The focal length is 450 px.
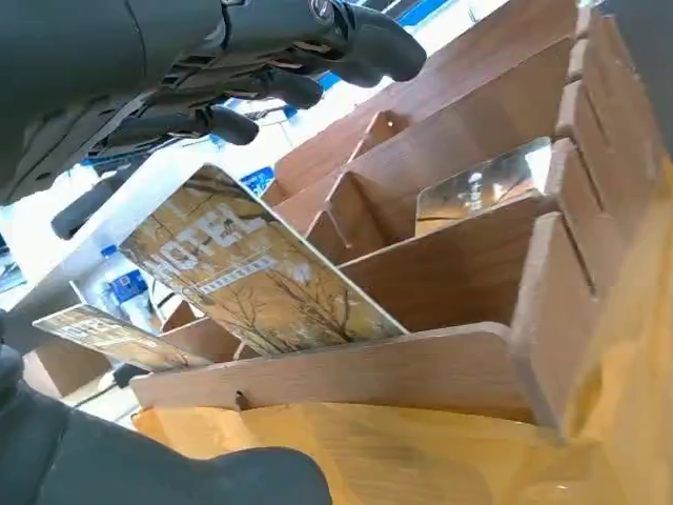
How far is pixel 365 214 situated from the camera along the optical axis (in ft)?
0.694

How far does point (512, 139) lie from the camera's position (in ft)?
0.555

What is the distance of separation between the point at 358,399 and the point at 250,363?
0.036m

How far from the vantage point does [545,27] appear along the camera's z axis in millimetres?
184

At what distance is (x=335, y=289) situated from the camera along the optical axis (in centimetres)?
9.5

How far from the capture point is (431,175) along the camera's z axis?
0.191 metres

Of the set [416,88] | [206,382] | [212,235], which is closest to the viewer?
[212,235]

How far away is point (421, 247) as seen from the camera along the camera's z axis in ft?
0.387

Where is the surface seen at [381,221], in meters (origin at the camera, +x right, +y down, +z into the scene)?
(0.021, -0.015, 0.213)

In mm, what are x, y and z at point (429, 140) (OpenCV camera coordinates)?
(38, -46, 185)

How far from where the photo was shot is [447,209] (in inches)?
6.91

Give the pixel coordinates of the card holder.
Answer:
(451, 278)

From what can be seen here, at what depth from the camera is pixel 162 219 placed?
0.320ft

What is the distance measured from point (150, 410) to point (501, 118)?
19.4 cm

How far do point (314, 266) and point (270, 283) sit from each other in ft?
0.051

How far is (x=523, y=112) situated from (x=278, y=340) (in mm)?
118

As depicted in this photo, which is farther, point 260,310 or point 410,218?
point 410,218

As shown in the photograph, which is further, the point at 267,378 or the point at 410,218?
the point at 410,218
